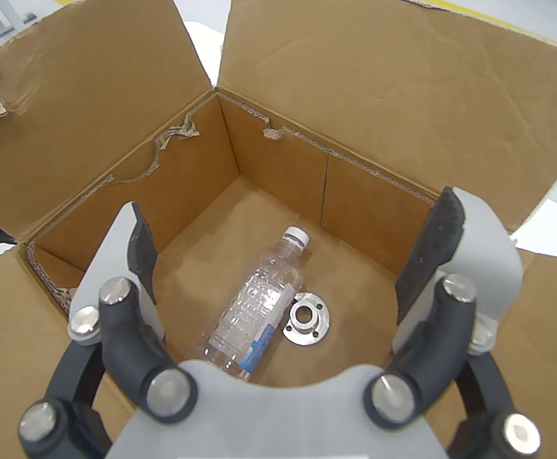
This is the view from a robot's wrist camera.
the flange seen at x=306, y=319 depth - 35 centimeters
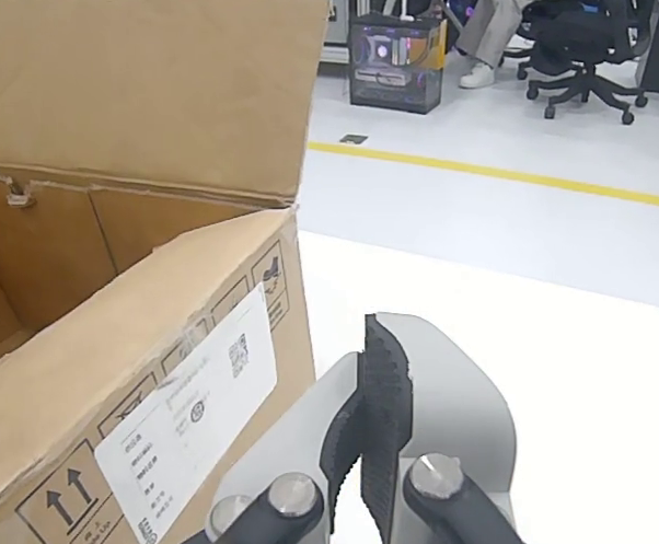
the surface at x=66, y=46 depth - 39 centimeters
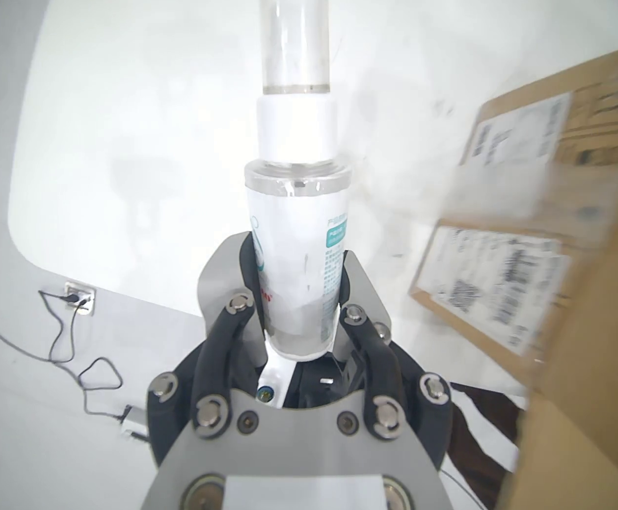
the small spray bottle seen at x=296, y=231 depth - 9 centimeters
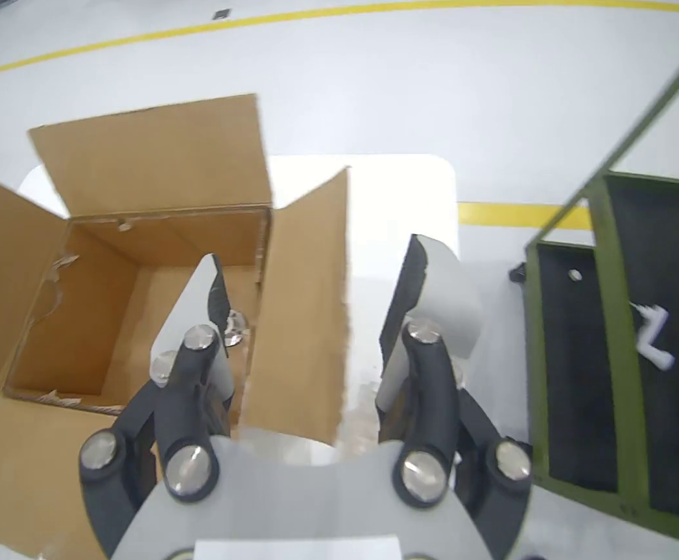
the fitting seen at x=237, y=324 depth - 47 centimeters
